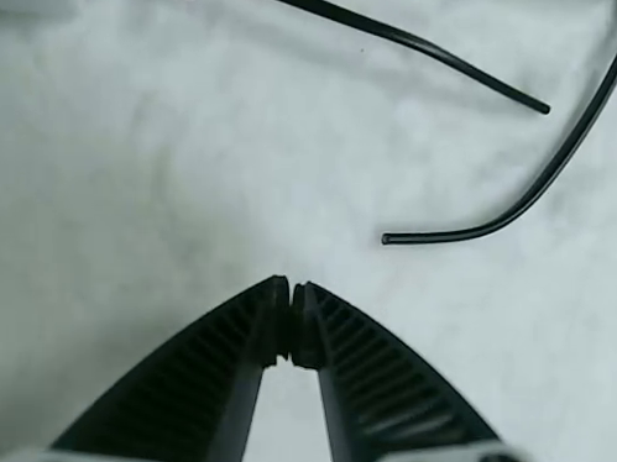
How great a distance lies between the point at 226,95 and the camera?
15.8 cm

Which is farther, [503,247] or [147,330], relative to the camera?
[503,247]

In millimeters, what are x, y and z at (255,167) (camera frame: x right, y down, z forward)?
(-15, -18, 157)

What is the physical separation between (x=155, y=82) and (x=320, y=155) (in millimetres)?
50

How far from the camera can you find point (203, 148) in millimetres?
155

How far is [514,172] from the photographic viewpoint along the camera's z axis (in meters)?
0.17

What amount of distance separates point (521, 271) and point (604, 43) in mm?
83

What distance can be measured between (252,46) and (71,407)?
0.11 meters

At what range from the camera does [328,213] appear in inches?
6.30

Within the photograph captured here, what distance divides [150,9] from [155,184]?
50 millimetres

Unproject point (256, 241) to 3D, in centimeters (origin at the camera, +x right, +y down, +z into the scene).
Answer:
(-1.4, 0.3, 15.5)

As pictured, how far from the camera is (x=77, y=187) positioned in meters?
0.15

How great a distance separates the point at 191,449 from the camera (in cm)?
8.3

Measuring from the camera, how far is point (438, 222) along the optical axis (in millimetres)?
167

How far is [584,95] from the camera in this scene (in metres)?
0.18

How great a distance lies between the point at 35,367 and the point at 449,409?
0.335ft

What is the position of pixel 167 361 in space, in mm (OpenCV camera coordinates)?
(-25, 23, 101)

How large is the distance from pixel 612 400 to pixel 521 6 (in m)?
0.13

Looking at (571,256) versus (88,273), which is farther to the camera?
(571,256)

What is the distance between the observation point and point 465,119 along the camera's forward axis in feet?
0.57

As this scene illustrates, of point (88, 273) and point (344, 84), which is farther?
point (344, 84)
